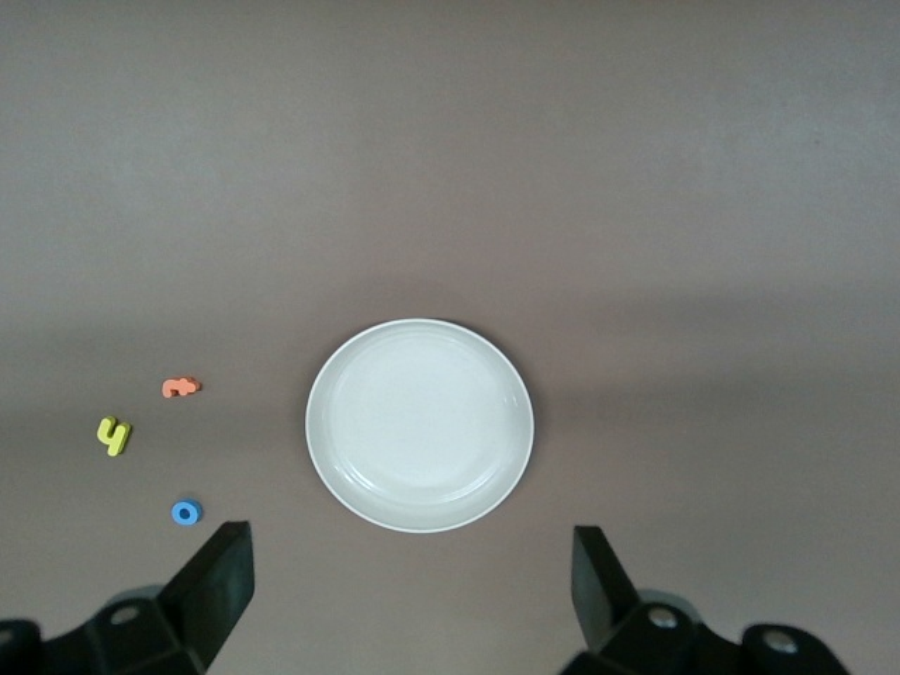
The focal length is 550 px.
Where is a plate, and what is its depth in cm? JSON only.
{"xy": [419, 418], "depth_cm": 49.3}
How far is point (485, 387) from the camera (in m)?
0.48
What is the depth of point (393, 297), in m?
0.47
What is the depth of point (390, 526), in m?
0.50
